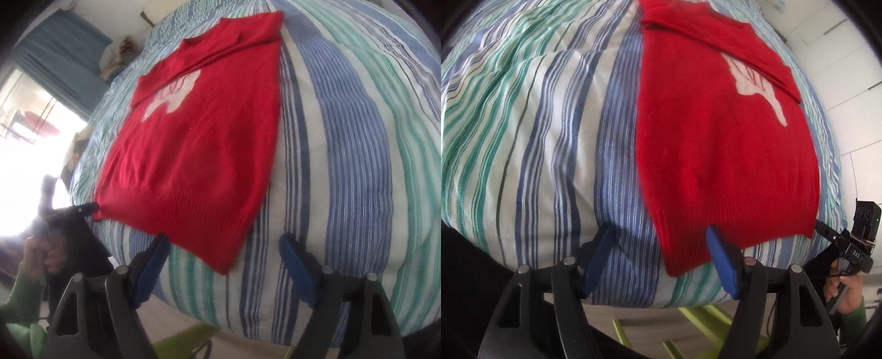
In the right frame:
Operator: The striped bedding at (538, 138) closer than 0.2 m to the lens? Answer yes or no.
Robot: yes
Operator: Say which is nearer to the lens: point (768, 170) or point (680, 167).
Robot: point (680, 167)
Operator: Camera-to-red knit sweater at (717, 138) range (m)?
Robot: ~0.146 m
Operator: Which of point (686, 280) and point (782, 206) is the camera farther from?
Robot: point (782, 206)
